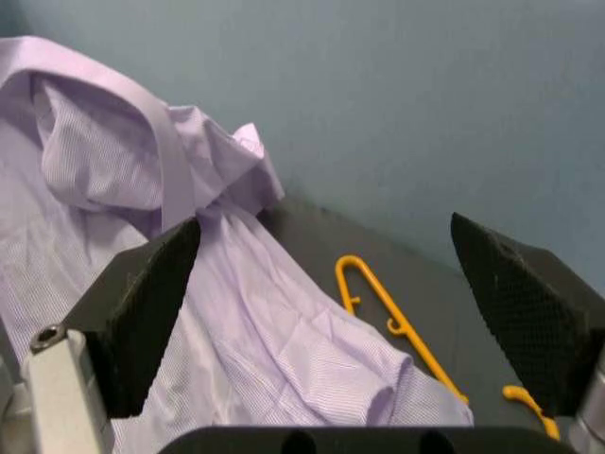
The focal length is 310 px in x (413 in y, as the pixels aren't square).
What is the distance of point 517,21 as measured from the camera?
412mm

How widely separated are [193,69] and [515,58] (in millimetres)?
670

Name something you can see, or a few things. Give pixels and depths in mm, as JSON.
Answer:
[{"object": "crumpled spread", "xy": [248, 312], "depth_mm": 328}]

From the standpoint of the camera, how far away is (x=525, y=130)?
1.466 ft

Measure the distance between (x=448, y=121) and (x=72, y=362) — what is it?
544 mm

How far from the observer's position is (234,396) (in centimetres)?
30.1

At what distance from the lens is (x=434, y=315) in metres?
0.455

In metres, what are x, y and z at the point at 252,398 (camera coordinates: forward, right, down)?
(0.299, -0.046, 0.124)

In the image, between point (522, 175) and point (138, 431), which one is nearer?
point (138, 431)

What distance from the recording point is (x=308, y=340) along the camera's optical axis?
0.327 m

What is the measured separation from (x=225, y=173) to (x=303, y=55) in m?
0.288

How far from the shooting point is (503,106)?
1.480 ft

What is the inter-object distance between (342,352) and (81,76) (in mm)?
353

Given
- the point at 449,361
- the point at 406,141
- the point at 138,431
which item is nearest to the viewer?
the point at 138,431

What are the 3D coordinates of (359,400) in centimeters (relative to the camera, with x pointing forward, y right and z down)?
(29.6, 5.8, 12.4)

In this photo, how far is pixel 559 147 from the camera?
43.2 cm

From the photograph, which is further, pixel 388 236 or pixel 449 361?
pixel 388 236

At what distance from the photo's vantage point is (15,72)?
1.078 feet
